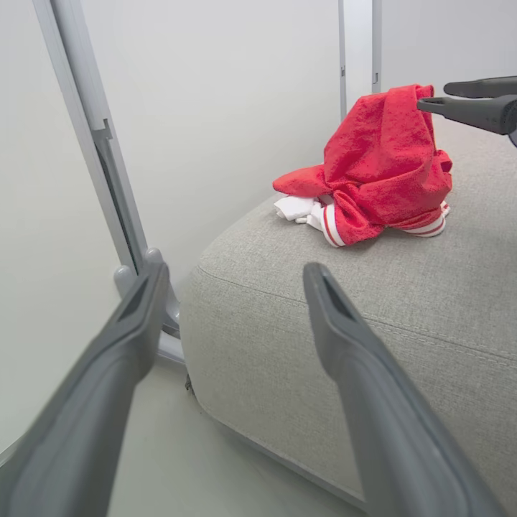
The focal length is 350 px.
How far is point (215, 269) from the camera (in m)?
0.424
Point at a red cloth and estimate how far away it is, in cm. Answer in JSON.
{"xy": [381, 174], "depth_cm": 35.7}
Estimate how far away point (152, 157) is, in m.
0.692
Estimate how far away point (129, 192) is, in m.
0.661
